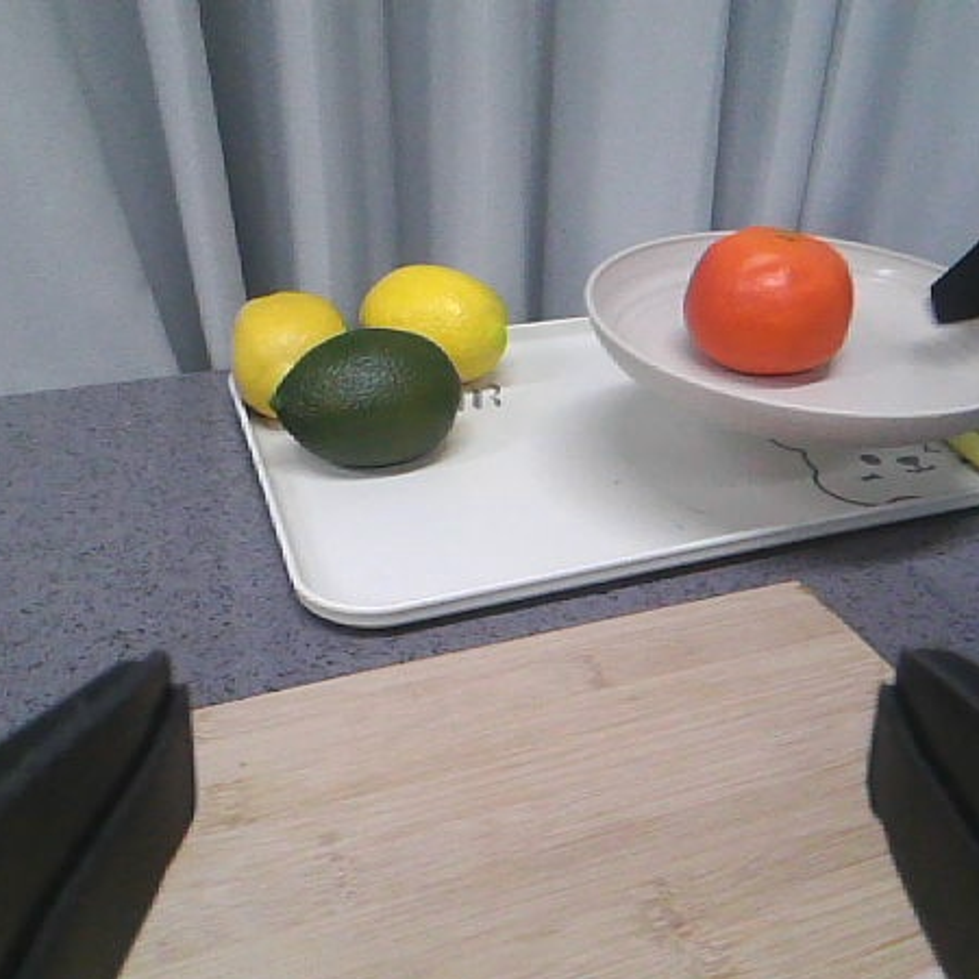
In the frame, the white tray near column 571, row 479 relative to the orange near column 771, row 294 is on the left.
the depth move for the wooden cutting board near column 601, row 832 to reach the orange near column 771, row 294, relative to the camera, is farther
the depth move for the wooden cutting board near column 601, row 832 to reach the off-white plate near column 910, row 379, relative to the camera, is farther
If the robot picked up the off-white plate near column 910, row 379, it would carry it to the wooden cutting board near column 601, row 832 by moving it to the left in the frame.
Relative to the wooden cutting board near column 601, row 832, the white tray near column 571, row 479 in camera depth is farther.
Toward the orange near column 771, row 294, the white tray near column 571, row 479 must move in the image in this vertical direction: up.
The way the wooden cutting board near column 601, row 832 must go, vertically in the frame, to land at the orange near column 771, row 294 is up.
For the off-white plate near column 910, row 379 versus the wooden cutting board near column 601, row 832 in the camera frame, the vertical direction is up.
